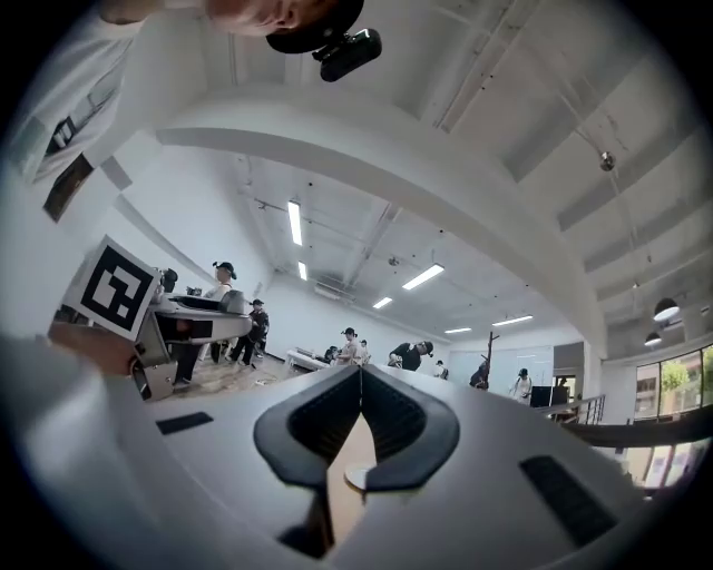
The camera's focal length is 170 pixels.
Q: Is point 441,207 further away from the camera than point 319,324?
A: No
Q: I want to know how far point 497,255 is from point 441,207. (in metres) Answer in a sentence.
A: They're about 0.68 metres apart.
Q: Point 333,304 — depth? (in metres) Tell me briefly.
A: About 6.47 metres from the camera.
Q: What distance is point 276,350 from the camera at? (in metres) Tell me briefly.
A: Maybe 5.60 metres.
